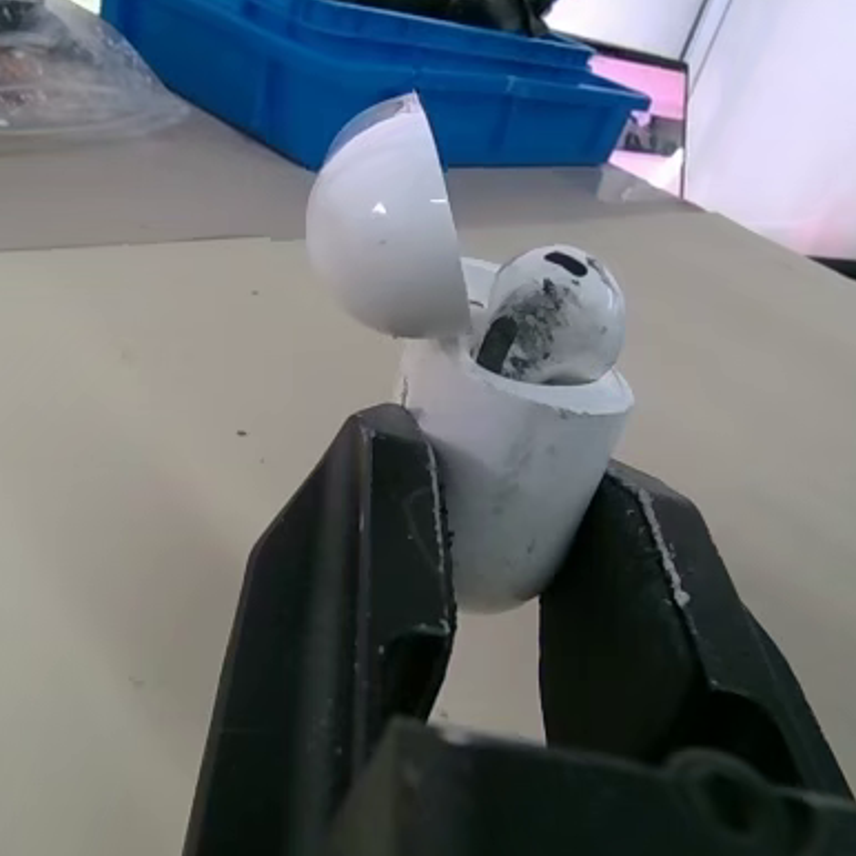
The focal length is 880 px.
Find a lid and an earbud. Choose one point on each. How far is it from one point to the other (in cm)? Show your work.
Lid: at (380, 233), depth ≈ 7.5 cm
Earbud: at (557, 304), depth ≈ 7.9 cm
Offset in the image plane ≈ 1.7 cm
Depth offset = 7.9 − 7.5 = 0.4 cm
Total distance = √(offset in the image plane² + depth offset²) = √(1.7² + 0.4²) = 1.7 cm
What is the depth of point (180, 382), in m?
0.260
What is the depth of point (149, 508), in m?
0.210
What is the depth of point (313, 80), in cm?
42.6
